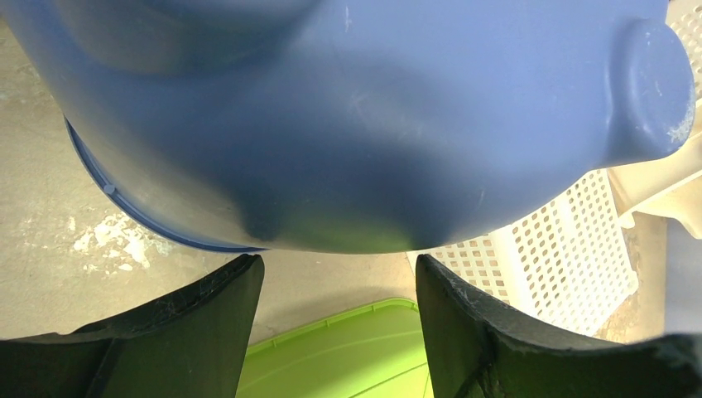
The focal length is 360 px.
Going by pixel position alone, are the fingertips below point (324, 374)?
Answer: No.
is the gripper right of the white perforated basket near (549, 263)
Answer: No
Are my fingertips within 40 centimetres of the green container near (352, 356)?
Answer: Yes
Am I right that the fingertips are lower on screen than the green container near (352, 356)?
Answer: No.
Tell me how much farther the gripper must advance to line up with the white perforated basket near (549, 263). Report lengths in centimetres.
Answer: 10.5 centimetres from the fingertips.
